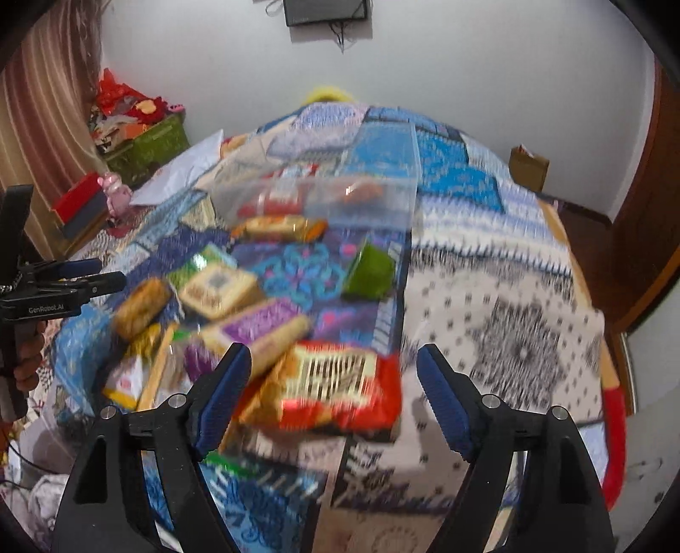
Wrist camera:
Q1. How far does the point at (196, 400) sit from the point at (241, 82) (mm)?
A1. About 1642 millimetres, straight-line.

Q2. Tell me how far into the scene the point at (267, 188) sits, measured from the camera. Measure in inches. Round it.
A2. 11 inches, roughly.

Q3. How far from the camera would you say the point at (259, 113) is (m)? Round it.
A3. Maybe 1.27 metres.

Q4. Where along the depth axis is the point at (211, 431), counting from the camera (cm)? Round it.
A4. Its depth is about 6 centimetres.

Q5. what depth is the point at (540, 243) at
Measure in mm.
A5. Estimated at 248 millimetres.

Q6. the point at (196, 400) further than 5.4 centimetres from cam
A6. Yes.

